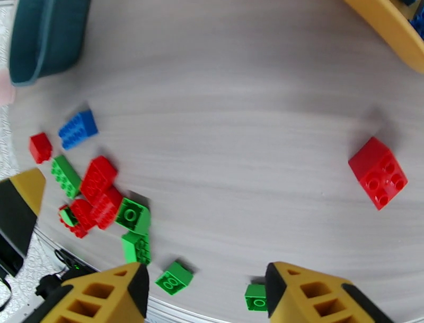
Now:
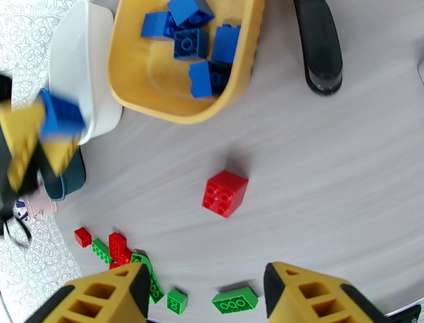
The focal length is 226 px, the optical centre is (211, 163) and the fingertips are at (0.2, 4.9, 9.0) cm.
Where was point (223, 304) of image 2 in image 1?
[259, 300]
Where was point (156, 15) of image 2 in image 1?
out of view
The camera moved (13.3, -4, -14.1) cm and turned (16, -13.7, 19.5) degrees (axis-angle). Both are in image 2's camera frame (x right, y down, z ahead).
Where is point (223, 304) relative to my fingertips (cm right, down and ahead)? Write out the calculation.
Match in image 1: (259, 300)
Lens distortion: too large to triangulate
Estimated depth ~ 27.9 cm
Right of the camera ~ 1.8 cm
Down from the camera ~ 20.5 cm
From the fingertips = (right, down, depth) - fingertips = (1.8, 20.5, 27.9) - (0.2, 4.9, 9.0) = (1.6, 15.6, 18.9) cm
Would the fingertips close on that exact spot? no
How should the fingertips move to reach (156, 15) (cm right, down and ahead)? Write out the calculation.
Match in image 1: out of view, so can't triangulate
Estimated depth ~ 20.5 cm
Right of the camera ~ -6.2 cm
Down from the camera ~ -16.8 cm
From the fingertips = (right, down, depth) - fingertips = (-6.2, -16.8, 20.5) - (0.2, 4.9, 9.0) = (-6.4, -21.7, 11.5) cm
Would the fingertips close on that exact spot? no
